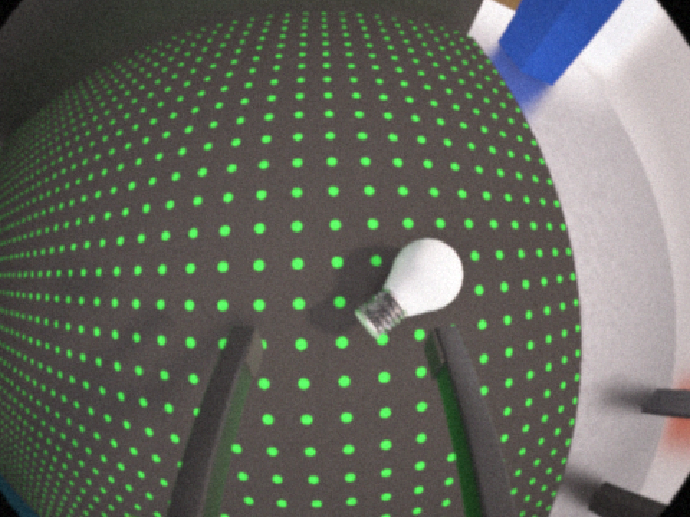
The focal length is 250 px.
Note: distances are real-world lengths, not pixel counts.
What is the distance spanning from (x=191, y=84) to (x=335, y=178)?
0.251m

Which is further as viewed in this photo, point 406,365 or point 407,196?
point 407,196

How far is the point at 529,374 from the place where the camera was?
0.631 feet

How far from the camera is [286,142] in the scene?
0.222 m

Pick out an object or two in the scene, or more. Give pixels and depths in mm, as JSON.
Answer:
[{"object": "bulb", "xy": [414, 286], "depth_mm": 157}]

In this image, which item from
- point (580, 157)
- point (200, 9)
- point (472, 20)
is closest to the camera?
point (200, 9)

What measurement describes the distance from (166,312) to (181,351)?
0.119 ft

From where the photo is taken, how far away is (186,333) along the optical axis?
0.578 feet

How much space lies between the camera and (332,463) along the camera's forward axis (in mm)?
163

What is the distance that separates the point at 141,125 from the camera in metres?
0.218

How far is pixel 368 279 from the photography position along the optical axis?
0.200 metres

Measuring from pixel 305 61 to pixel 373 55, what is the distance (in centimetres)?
9.3

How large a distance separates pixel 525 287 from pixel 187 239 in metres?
0.324

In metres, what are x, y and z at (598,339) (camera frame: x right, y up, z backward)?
(1.621, -0.511, -0.986)

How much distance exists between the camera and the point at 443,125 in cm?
24.6

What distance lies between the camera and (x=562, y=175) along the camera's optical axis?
1.214m

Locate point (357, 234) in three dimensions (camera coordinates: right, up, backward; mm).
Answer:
(10, 19, -207)

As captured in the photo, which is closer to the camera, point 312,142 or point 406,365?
point 406,365
